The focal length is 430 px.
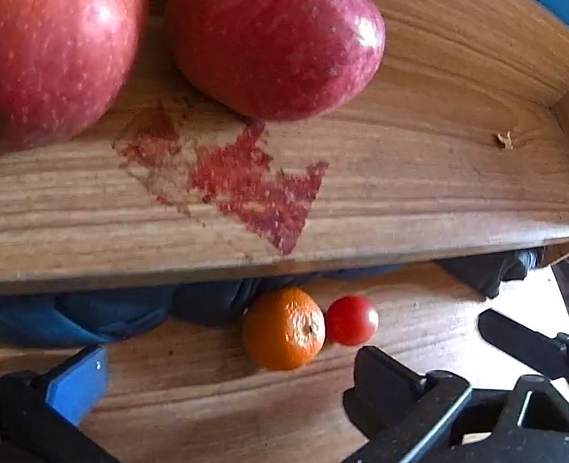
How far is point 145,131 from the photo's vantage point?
0.398ft

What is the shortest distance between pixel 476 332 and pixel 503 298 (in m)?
0.044

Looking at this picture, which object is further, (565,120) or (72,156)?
(565,120)

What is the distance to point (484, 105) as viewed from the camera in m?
0.224

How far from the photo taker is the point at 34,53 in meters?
0.072

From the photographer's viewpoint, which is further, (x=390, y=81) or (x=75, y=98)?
(x=390, y=81)

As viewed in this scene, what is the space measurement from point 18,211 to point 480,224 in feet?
0.570

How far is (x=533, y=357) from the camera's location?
0.558 ft

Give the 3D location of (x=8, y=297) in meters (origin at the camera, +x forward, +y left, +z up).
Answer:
(0.117, 0.090, -0.021)

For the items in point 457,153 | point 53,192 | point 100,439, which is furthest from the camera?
point 457,153

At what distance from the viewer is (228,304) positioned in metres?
0.162

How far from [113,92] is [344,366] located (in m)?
0.154

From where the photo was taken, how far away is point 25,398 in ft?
0.243

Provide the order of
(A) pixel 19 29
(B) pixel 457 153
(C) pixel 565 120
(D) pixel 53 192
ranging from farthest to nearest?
(C) pixel 565 120 → (B) pixel 457 153 → (D) pixel 53 192 → (A) pixel 19 29

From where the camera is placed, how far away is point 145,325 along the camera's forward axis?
0.156 m

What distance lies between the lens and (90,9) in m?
0.076

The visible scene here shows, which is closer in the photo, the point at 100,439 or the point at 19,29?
the point at 19,29

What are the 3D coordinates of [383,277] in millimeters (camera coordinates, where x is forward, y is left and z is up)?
(226, -54, -24)

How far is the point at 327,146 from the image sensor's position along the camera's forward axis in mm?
151

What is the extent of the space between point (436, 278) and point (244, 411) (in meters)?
0.141

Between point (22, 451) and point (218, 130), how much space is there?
0.353 feet

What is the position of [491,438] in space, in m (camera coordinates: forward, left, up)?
(0.067, -0.041, -0.038)
